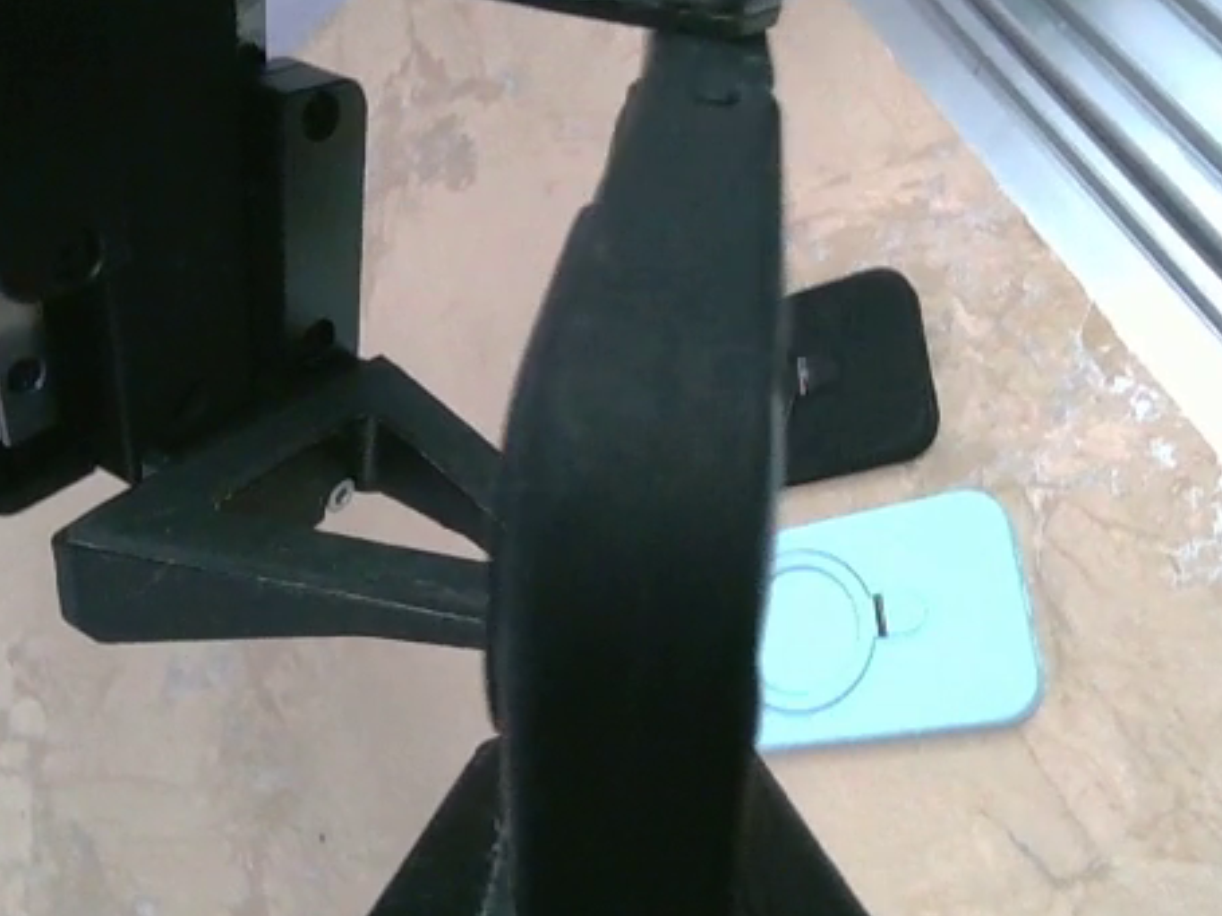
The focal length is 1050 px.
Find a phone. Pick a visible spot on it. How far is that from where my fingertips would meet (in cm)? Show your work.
Where the fingertips would meet: pixel (611, 796), depth: about 9.5 cm
Phone: pixel (901, 624), depth: about 34.3 cm
Ahead = object depth - fingertip depth = 34.3 - 9.5 = 24.8 cm
Right of the fingertips: about 9.8 cm
Down from the fingertips: about 3.1 cm
Distance = sqrt(ahead^2 + right^2 + down^2) = sqrt(24.8^2 + 9.8^2 + 3.1^2) = 26.8 cm
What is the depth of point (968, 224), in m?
0.39
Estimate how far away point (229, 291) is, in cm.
16.2
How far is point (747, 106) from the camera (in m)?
0.08
